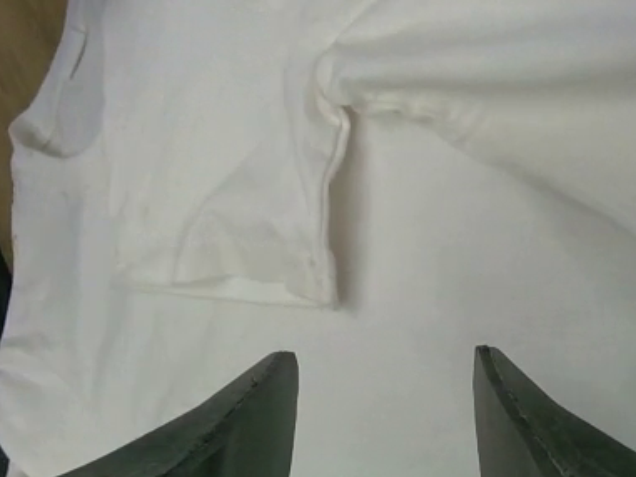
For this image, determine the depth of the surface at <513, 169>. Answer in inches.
About 8.6 inches from the camera.
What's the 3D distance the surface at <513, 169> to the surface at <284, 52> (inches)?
The distance is about 4.9 inches.
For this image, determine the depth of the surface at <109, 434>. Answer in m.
About 0.425 meters from the camera.
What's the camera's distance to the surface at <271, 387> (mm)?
121 millimeters from the camera.
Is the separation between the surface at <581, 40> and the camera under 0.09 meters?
No.
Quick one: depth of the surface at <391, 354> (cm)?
The surface at <391, 354> sits about 25.9 centimeters away.
